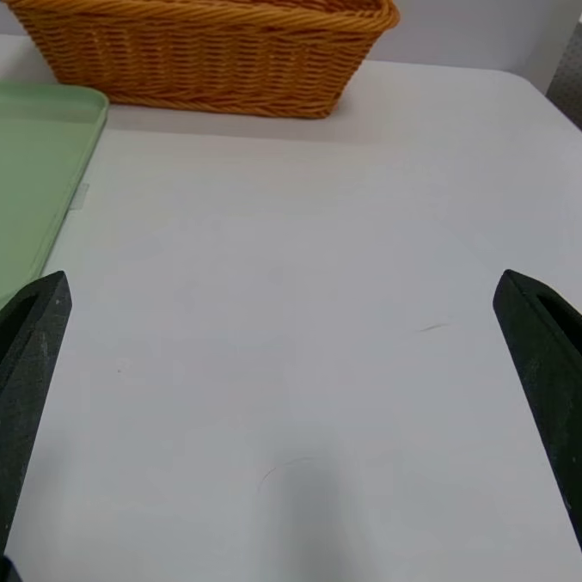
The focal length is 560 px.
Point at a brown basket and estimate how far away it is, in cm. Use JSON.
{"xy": [241, 57], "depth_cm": 40.6}
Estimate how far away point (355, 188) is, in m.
0.377
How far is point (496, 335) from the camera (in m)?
0.277
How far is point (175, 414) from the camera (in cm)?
22.9
